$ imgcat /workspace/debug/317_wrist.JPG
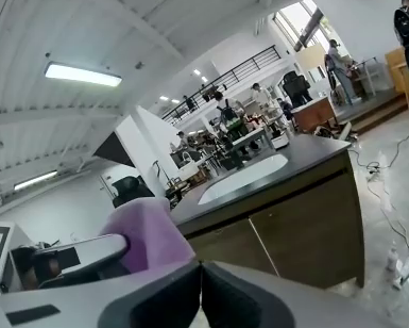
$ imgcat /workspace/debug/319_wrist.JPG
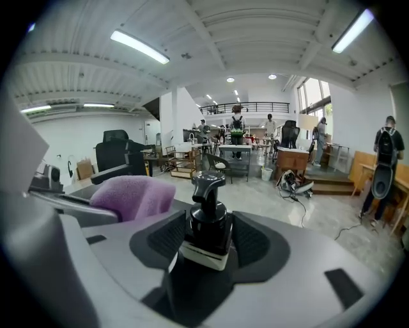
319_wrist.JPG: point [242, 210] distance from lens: 123.9 centimetres
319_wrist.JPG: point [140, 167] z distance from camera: 25.1 centimetres
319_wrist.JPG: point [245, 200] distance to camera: 147.1 centimetres
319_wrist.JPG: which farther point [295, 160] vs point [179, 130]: point [179, 130]
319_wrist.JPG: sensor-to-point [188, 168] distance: 262.2 centimetres
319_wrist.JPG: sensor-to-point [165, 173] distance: 271.0 centimetres
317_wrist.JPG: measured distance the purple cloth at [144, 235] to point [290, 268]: 69.6 centimetres
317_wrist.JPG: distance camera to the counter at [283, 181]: 49.2 centimetres
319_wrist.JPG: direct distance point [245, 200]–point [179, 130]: 261.5 centimetres
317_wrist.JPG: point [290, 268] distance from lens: 55.9 centimetres
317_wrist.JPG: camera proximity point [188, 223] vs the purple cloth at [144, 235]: the purple cloth at [144, 235]
